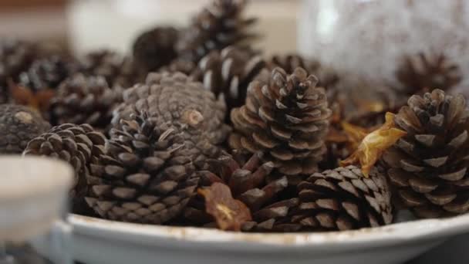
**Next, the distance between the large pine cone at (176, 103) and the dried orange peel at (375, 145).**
117 millimeters

